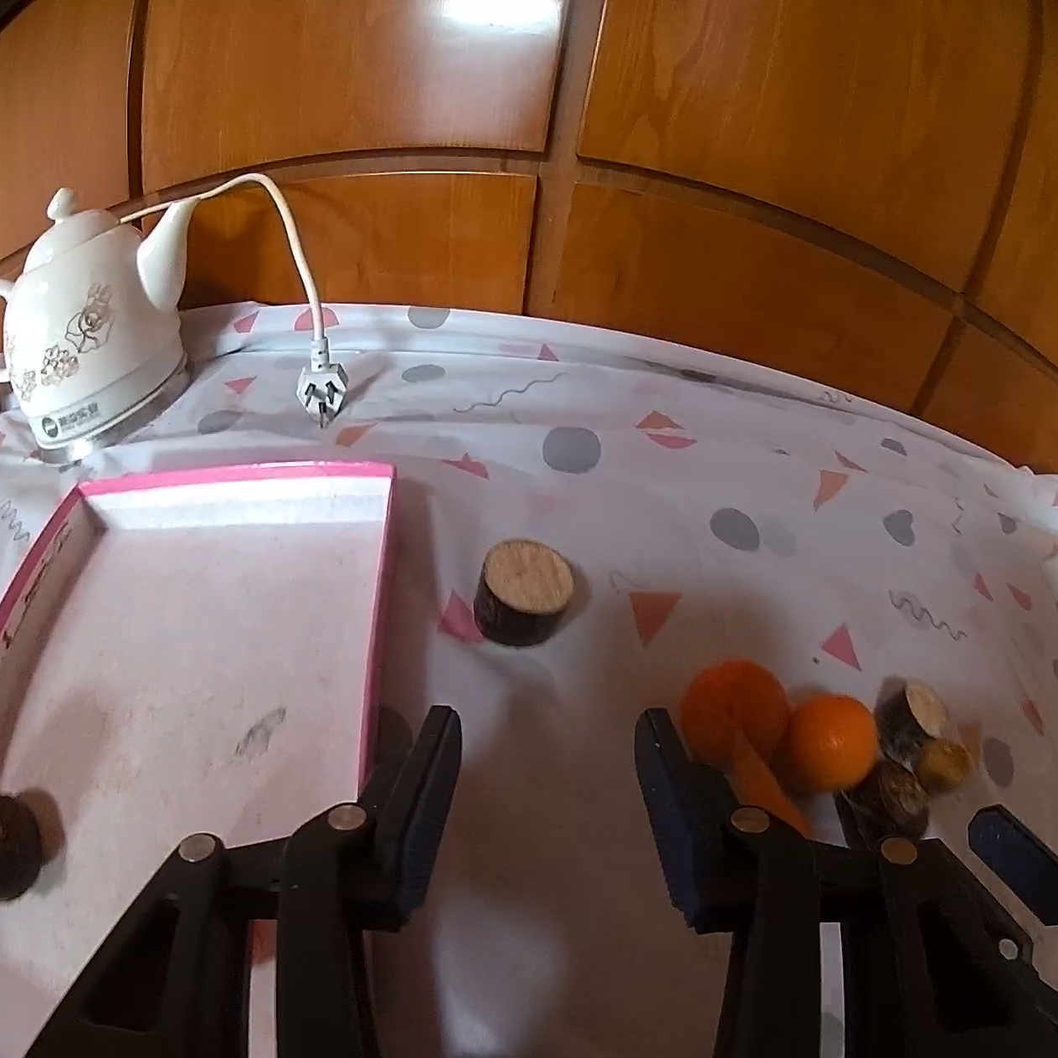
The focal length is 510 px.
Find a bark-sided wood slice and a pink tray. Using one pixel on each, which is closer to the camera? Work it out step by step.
Bark-sided wood slice: pixel (524, 594), depth ≈ 18.6 cm
Pink tray: pixel (171, 674), depth ≈ 15.9 cm
Comparison: 15.9 < 18.6
Answer: pink tray
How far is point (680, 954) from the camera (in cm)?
12.6
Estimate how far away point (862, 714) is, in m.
0.159
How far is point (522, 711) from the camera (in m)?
0.179
